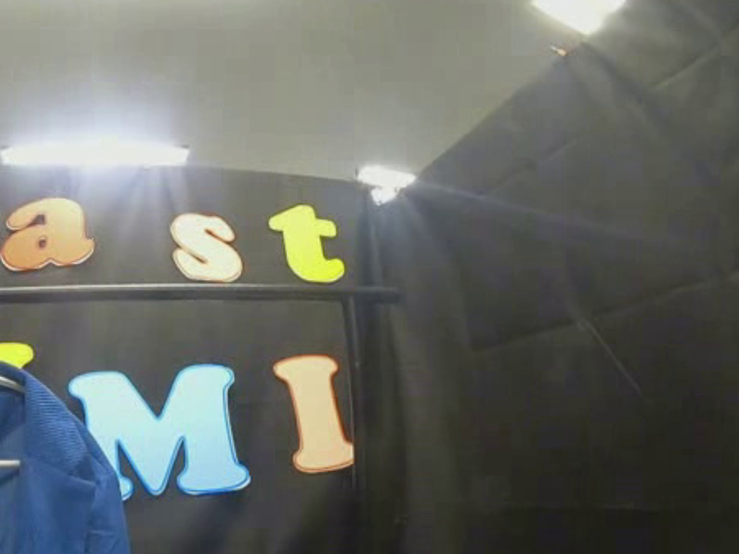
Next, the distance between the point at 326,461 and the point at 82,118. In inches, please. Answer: 95.1
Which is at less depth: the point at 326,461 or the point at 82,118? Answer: point at 326,461
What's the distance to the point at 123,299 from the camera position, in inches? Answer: 17.2
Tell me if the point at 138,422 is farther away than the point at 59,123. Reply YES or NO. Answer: NO
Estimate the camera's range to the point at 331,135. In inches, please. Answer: 119.2
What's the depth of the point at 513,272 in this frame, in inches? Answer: 41.4
